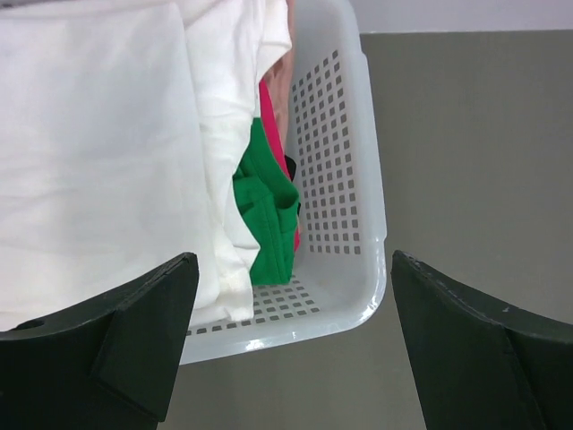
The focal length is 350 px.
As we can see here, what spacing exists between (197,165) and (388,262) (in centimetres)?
22.8

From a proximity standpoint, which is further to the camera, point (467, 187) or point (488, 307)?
point (467, 187)

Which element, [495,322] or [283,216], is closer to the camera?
[495,322]

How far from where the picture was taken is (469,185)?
1.298ft

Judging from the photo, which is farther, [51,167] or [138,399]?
[51,167]

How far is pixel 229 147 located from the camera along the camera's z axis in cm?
24.1

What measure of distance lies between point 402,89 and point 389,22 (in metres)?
0.068

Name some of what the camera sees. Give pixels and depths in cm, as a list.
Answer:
- basket (345,179): 27.9 cm

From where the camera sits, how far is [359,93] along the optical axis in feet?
0.851

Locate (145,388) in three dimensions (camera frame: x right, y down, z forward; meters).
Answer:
(-0.041, 0.048, 0.097)

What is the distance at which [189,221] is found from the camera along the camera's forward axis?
0.236 metres

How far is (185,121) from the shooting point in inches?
8.82

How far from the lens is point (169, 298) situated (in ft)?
0.375

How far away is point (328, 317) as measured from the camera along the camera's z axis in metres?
0.249

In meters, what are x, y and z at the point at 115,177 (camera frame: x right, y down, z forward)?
(-0.114, -0.024, 0.224)

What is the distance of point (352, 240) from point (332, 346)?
0.138 metres

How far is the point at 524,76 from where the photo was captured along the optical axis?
0.417 m

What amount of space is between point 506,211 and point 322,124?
0.261 m
